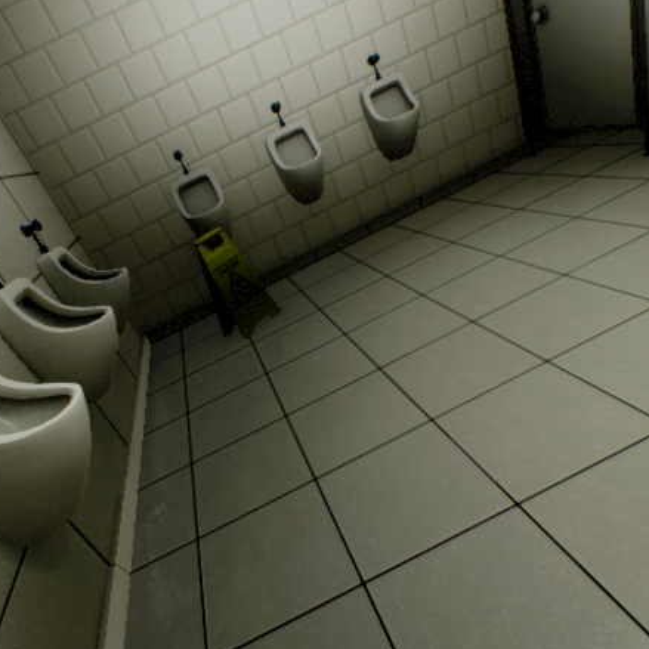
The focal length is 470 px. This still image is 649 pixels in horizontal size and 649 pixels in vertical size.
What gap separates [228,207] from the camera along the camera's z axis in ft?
12.4

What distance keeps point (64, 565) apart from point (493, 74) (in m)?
4.41

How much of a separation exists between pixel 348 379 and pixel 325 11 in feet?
9.12

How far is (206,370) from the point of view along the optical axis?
9.88 feet

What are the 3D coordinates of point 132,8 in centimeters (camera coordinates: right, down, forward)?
(-127, -205, 323)

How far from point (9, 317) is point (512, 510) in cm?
181

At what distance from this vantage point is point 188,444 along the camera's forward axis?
2300 mm

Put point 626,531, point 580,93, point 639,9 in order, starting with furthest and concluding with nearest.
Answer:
1. point 580,93
2. point 639,9
3. point 626,531

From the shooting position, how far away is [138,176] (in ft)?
11.5

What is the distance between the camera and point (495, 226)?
10.8 feet

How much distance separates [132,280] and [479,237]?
2.58 metres

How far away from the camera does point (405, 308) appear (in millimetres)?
2738

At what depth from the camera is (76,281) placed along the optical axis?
7.96ft

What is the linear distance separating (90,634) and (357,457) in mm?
1052

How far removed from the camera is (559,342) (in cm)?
198

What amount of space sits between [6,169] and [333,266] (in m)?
2.26

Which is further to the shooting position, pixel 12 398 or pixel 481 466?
pixel 481 466

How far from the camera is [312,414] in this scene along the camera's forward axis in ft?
7.02

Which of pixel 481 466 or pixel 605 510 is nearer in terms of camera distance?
pixel 605 510

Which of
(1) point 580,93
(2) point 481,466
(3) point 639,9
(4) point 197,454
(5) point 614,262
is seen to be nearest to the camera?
(2) point 481,466

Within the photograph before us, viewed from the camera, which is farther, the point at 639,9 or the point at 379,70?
the point at 379,70

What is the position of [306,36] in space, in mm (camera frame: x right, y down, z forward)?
(-148, -2027, 3603)

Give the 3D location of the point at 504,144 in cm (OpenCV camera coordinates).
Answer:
(150, -149, 433)
